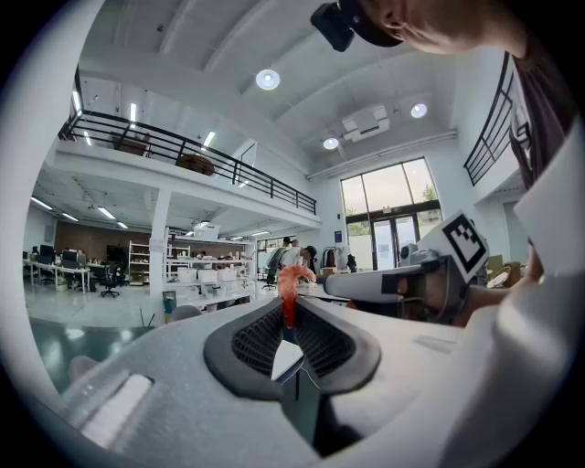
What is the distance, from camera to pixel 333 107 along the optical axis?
11.355 ft

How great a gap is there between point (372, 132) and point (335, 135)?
4.669 ft

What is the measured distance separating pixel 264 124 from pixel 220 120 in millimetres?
1535

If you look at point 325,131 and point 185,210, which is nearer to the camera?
point 185,210

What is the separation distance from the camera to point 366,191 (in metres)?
4.97

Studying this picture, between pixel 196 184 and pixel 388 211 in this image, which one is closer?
pixel 196 184

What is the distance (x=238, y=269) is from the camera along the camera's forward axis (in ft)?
9.53

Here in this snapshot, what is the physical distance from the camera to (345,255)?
4807 millimetres

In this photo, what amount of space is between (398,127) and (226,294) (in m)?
7.90

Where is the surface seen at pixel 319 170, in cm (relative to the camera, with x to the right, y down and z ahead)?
(131.9, -282.7, 591.3)

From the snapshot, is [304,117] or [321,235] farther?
[321,235]

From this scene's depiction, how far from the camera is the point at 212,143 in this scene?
4.42 m

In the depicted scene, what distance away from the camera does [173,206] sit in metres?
3.02

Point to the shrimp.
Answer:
(290, 282)

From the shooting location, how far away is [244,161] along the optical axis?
4.35 m

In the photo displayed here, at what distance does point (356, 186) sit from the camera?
5.23 m

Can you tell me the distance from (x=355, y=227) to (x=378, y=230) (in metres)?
0.91

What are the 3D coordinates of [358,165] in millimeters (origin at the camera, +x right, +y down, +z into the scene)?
(2816, -2747, 5038)
